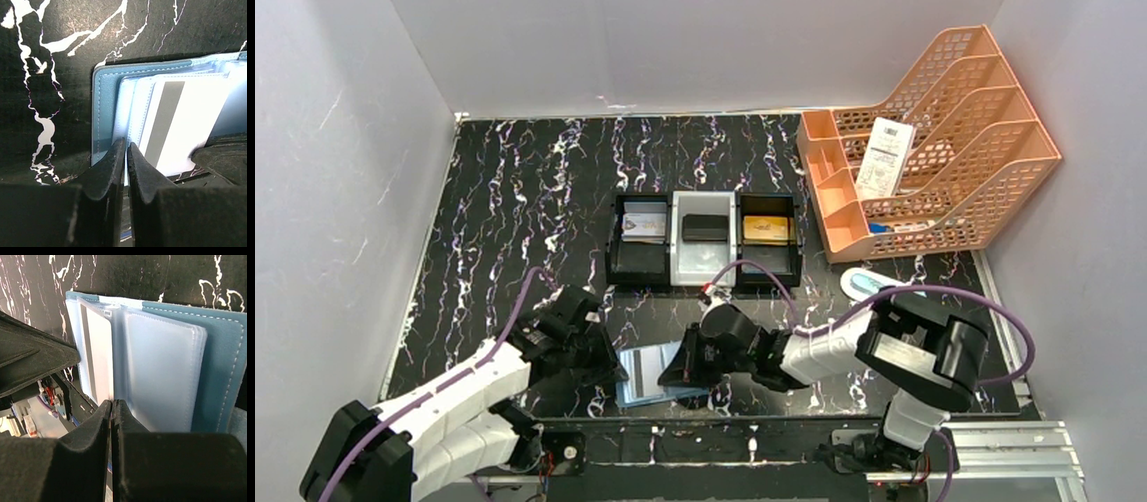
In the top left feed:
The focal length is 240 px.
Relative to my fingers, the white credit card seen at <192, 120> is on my right.
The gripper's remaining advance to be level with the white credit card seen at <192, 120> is 1.8 cm.
